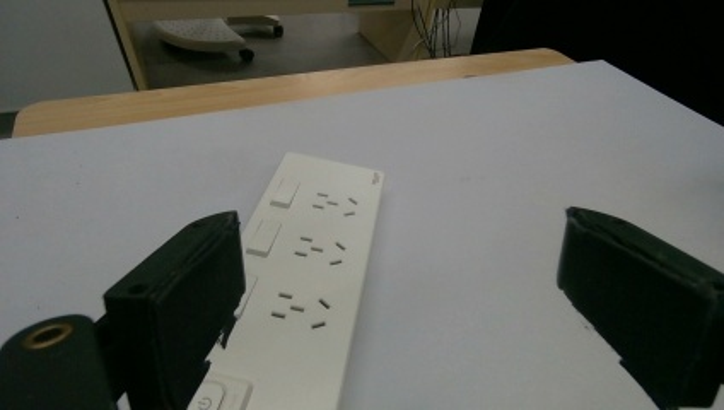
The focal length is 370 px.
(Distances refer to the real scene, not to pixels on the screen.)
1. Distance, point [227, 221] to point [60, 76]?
1.5 m
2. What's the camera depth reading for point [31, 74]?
1.2 m
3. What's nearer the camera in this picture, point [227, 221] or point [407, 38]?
point [227, 221]
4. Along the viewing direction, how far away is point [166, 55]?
1.7 m
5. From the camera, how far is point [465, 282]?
0.3 m
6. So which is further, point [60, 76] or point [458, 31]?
point [458, 31]
